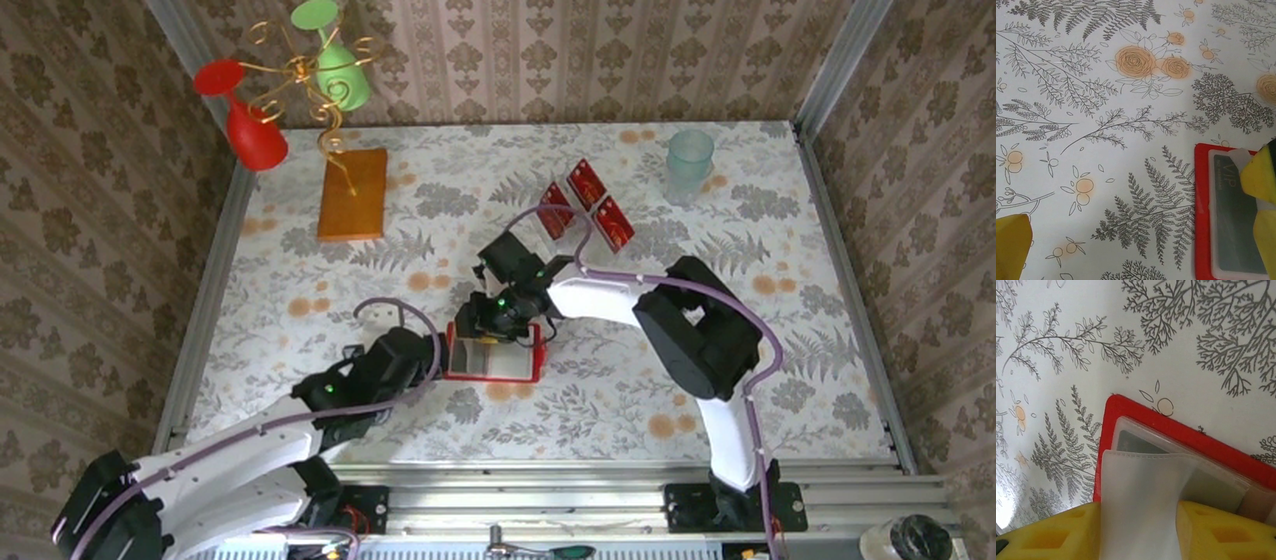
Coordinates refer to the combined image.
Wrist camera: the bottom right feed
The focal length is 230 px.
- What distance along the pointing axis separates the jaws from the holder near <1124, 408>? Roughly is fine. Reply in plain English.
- 28 millimeters ahead.
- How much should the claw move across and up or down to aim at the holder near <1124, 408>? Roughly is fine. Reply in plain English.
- You'd go 7 millimeters to the left and 33 millimeters up.
